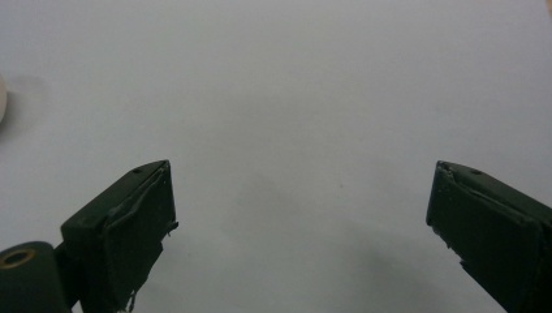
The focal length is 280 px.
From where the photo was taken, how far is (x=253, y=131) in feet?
0.495

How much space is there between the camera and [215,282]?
4.41 inches

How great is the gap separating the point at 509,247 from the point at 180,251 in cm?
10.9

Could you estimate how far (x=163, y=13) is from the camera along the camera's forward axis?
203 mm

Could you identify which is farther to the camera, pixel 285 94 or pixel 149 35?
pixel 149 35

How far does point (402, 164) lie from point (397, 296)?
62mm

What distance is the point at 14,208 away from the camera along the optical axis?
0.424 feet

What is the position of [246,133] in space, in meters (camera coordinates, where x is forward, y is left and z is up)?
(0.150, 0.015, 0.012)

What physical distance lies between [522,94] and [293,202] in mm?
158

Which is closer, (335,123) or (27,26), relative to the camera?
(335,123)

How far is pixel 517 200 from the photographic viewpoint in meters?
0.065

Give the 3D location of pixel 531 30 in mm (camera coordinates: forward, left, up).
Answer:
(203, -185, 90)

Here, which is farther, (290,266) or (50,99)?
(50,99)

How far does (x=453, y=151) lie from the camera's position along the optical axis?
0.482 ft

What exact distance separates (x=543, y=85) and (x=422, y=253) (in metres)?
0.144

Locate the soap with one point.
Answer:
(1,98)

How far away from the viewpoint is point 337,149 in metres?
0.146

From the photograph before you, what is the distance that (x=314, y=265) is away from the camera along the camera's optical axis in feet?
0.382
